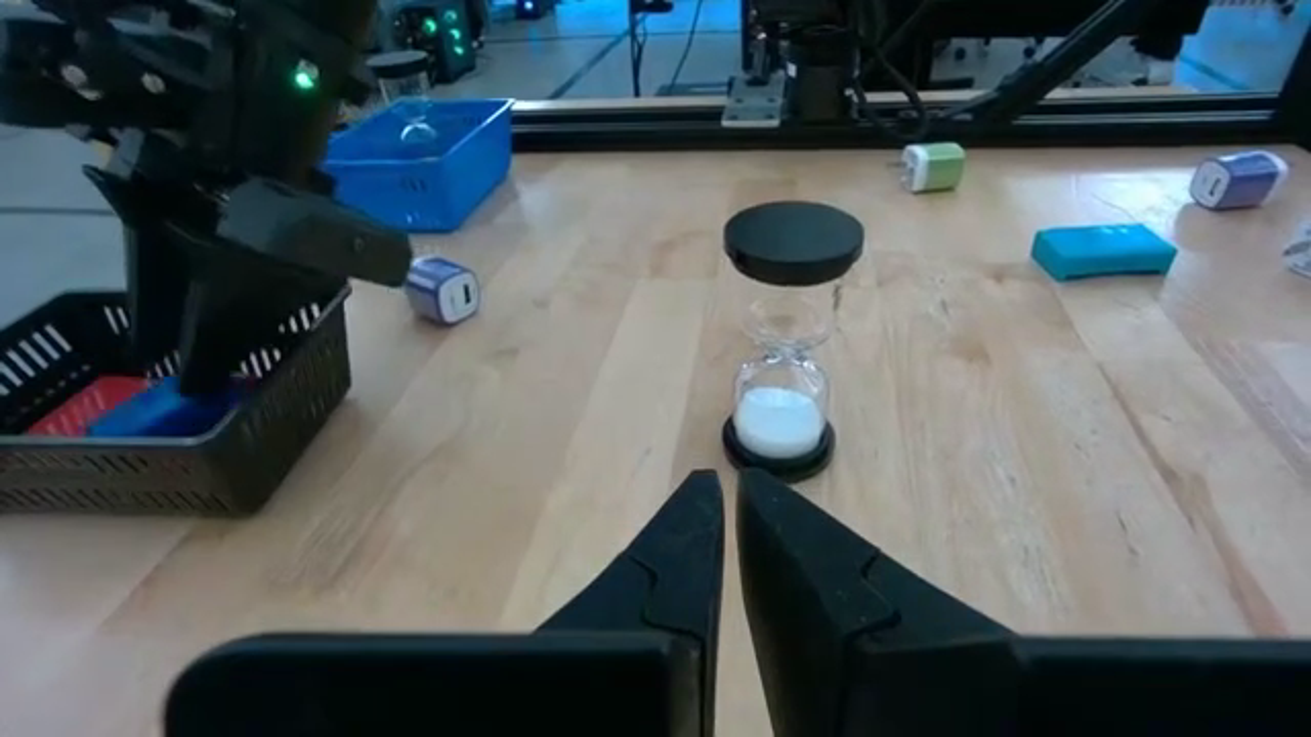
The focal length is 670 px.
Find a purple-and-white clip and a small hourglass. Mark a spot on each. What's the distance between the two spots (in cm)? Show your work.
Purple-and-white clip: at (1238, 181), depth ≈ 40.6 cm
Small hourglass: at (785, 336), depth ≈ 23.7 cm
Gap across the image ≈ 33.0 cm
Depth gap = 40.6 − 23.7 = 16.9 cm
Straight-line distance = √(gap across the image² + depth gap²) = √(33.0² + 16.9²) = 37.1 cm
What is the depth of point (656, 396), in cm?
31.2
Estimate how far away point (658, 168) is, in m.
0.550
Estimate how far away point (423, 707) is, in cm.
3.6
